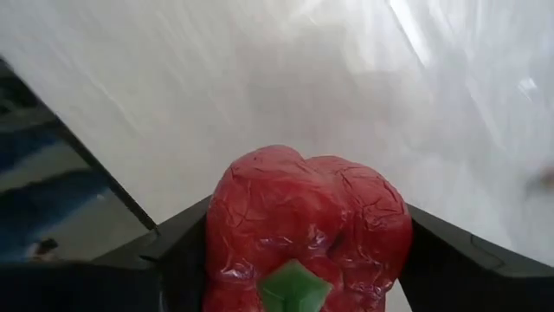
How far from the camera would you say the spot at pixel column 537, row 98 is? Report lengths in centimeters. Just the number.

17.6

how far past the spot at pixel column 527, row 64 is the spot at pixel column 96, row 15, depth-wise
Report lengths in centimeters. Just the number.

2.6

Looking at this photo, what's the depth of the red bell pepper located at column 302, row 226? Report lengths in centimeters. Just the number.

7.2

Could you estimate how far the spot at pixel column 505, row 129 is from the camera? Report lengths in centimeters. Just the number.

18.5

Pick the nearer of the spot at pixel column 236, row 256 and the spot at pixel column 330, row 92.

spot at pixel column 236, row 256

